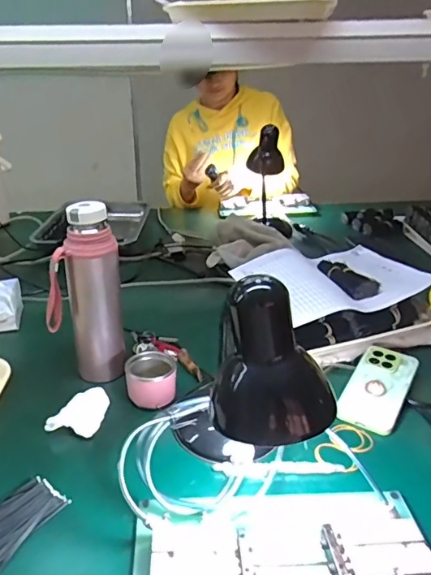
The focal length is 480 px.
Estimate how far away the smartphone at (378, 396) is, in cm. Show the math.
Edge pixels: (391, 349), (361, 427)
Real span across the line of sight: about 11.5 cm
Span in pixels = sqrt((391 - 361)^2 + (427 - 349)^2) = 84 px
Depth = focal length * real span / span in pixels = 480 * 11.5 / 84 = 65.7 cm
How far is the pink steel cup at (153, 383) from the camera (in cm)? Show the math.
Edge pixels: (150, 350), (150, 410)
Real span across the line of sight: about 8.2 cm
Span in pixels = 410 - 350 = 60 px
Depth = focal length * real span / span in pixels = 480 * 8.2 / 60 = 65.6 cm
